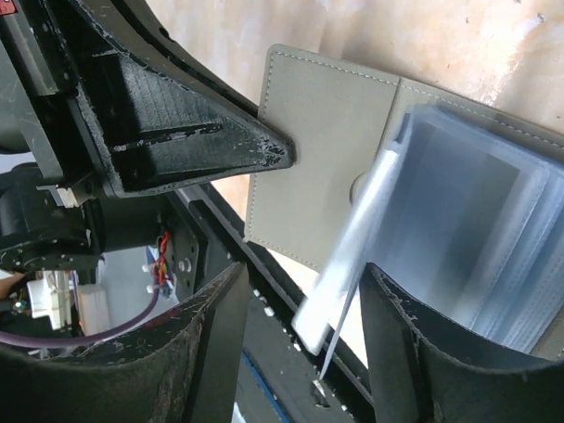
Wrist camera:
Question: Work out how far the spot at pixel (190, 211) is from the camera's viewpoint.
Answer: 37.5 cm

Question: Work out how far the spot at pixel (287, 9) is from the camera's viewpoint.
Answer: 22.4 cm

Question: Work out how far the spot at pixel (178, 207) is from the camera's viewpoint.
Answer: 38.4 cm

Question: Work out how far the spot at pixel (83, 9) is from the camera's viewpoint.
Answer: 15.2 cm

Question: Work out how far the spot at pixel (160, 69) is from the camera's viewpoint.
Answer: 16.7 cm

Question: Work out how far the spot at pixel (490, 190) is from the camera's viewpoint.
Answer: 12.3 cm

